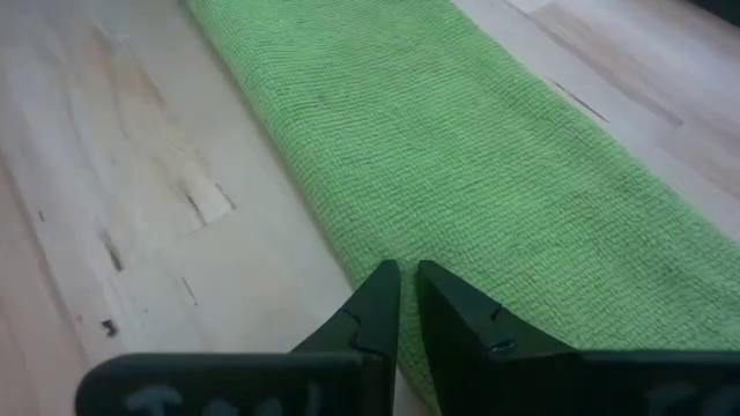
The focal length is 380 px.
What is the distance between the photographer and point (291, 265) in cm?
11.4

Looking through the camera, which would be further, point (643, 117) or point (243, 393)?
point (643, 117)

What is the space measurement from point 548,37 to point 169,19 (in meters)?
0.179

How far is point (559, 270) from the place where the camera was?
113mm

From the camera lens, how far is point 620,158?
0.132 metres

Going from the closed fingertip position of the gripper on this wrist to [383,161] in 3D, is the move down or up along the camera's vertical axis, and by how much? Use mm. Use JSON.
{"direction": "up", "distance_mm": 35}

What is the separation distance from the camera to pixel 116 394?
0.116 ft

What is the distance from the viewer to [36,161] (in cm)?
12.6

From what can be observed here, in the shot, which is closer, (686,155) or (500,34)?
(686,155)

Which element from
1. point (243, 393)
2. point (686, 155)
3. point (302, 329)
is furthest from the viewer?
point (686, 155)

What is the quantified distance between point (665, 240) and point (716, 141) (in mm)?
74

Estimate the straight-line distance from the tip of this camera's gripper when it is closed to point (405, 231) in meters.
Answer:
0.013

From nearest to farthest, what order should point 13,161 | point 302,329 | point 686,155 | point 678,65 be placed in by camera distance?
point 302,329 → point 13,161 → point 686,155 → point 678,65

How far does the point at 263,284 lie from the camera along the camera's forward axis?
0.110m

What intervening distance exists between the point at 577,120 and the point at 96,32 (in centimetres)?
20.2

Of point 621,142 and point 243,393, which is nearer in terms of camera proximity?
point 243,393

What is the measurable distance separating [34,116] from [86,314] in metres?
0.084

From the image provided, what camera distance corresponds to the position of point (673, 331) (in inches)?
4.21

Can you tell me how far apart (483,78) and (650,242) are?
0.278 feet

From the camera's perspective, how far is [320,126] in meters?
0.131

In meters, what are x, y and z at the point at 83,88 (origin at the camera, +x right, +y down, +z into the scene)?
(-0.112, -0.047, 0.144)

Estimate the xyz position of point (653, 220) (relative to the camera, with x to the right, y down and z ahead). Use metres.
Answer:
(0.092, 0.003, 0.121)

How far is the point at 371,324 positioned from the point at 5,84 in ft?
0.564

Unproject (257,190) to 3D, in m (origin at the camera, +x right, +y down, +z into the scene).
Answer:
(-0.039, -0.007, 0.127)

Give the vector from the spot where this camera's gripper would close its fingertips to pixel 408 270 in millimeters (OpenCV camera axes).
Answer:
(0, -1, 1)

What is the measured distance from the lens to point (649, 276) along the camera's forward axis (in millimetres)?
113

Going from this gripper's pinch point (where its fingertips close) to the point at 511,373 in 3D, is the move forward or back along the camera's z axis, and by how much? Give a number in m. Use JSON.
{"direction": "back", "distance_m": 0.057}
